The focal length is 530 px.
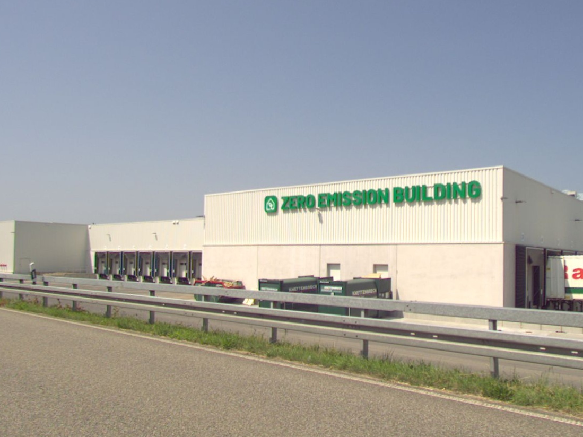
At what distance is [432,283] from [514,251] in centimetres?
490

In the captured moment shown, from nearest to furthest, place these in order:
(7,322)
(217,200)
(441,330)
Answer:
(7,322)
(441,330)
(217,200)

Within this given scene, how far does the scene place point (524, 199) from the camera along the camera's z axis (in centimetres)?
3084

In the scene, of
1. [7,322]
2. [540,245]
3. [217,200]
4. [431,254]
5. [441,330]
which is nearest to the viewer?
[7,322]

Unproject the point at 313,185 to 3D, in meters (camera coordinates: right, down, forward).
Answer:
(1.54, -2.20, 36.80)

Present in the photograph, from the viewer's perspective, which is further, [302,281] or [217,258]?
[217,258]

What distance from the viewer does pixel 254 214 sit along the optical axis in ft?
133

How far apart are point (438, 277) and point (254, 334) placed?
11.6 metres

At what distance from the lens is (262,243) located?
131 feet

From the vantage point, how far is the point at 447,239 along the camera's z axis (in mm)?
29937

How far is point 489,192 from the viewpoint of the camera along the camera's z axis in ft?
93.4

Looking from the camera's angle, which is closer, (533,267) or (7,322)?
(7,322)

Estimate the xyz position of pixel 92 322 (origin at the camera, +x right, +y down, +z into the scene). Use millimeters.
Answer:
(-4368, 2236, 11894)

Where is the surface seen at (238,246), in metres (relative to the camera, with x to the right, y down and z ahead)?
(-3.99, 2.11, 41.24)

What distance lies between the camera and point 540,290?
3072 centimetres

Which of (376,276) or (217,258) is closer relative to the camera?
(376,276)

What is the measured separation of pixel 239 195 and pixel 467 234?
62.3 feet

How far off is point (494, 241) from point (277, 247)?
15.9 meters

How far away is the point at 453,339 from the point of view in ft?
77.8

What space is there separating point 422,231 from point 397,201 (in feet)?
8.20

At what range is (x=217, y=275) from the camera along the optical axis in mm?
42653

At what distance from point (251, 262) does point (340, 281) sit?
13.4 m

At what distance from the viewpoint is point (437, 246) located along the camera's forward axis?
30.2 meters
